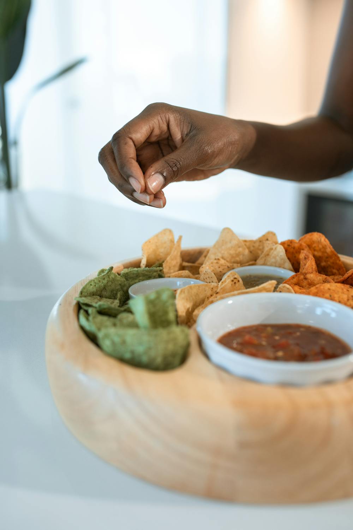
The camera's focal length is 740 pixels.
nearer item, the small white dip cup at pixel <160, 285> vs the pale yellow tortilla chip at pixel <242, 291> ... the pale yellow tortilla chip
